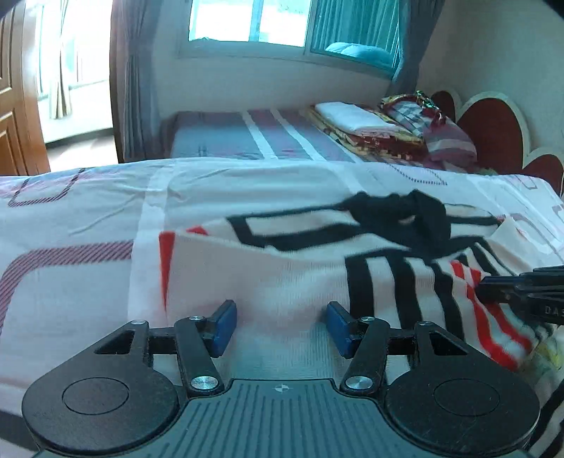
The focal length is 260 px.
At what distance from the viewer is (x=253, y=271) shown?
174 millimetres

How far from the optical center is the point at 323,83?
5.290ft

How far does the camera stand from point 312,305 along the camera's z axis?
0.165 m

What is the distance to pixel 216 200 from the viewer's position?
24.6cm

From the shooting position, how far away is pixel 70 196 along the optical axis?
0.717ft

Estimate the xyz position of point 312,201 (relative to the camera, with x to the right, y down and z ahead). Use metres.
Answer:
(0.030, -0.045, 0.272)

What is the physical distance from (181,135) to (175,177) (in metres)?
1.046

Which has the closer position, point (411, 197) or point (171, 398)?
point (171, 398)

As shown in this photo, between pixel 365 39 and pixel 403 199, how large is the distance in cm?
319.1

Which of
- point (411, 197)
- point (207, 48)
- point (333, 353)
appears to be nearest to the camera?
point (333, 353)

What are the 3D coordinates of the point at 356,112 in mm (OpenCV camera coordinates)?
(408, -741, 1315)

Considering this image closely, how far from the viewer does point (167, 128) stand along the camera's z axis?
55.92 inches

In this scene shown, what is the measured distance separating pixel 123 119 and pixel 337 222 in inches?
61.56

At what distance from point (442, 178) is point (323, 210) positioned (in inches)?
12.44

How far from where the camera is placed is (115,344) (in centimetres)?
7.8

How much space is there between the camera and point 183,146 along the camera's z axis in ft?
3.365

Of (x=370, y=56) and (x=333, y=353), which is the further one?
(x=370, y=56)
